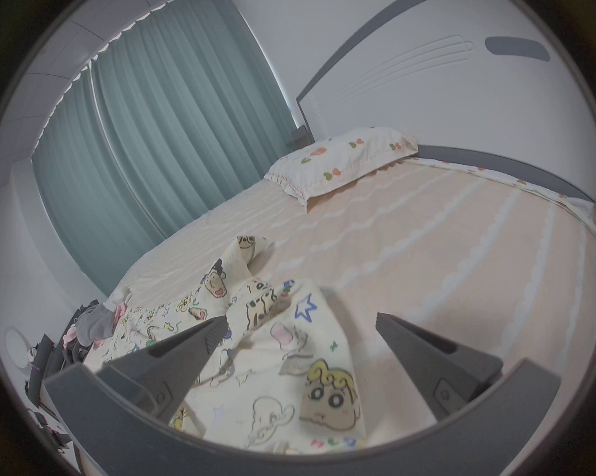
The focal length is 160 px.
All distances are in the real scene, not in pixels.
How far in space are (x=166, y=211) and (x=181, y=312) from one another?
1517 millimetres

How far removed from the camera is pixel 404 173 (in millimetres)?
327

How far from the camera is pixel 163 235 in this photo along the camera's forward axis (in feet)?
4.370

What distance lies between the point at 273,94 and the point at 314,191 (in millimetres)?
1424

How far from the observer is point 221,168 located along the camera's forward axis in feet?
4.181

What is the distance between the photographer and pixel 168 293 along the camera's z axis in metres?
0.322

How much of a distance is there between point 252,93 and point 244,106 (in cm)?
14.7

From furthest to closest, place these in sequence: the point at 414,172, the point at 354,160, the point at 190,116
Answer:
1. the point at 190,116
2. the point at 354,160
3. the point at 414,172

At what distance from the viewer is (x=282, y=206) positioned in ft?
1.469

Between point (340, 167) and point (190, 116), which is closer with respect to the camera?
point (340, 167)

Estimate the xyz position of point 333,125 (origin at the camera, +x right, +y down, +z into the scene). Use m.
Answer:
(0.193, -0.603, 0.740)

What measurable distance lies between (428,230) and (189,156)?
1.624 meters

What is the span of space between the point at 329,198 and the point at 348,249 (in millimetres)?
190

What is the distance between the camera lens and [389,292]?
0.458 feet

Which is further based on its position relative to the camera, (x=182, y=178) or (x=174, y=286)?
(x=182, y=178)

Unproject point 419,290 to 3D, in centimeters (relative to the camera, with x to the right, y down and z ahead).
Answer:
(11.6, 5.0, 12.5)

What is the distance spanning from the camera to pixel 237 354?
0.136 meters

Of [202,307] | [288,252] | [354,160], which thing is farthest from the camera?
[354,160]

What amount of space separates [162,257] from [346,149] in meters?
0.930

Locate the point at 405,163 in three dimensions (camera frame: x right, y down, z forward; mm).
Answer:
(304, -209, 373)

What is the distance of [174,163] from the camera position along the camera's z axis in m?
1.113

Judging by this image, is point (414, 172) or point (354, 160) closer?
point (414, 172)

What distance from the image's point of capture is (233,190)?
1386 mm
